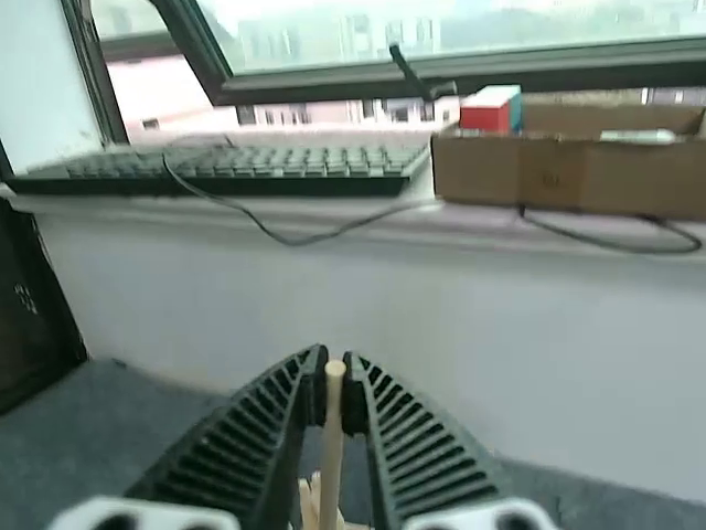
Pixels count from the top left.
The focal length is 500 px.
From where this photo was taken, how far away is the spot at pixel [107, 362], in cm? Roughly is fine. Depth: 70 centimetres.
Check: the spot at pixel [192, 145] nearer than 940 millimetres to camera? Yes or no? Yes.
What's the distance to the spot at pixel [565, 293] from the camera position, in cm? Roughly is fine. Its depth is about 38 centimetres.
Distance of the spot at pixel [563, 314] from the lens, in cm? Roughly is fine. Depth: 39 centimetres.
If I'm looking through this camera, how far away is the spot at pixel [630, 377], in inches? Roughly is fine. Roughly 15 inches.
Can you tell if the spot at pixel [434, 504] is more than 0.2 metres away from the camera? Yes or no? No.
